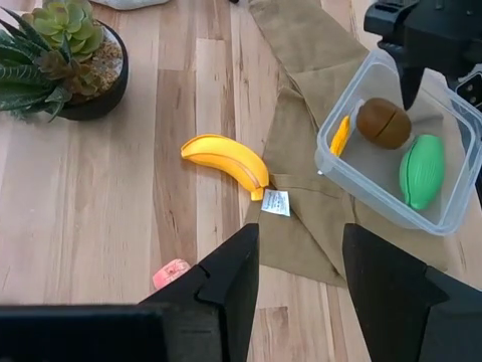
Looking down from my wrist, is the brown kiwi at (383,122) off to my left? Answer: No.
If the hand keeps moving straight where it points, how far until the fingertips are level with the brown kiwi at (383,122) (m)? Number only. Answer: 0.291
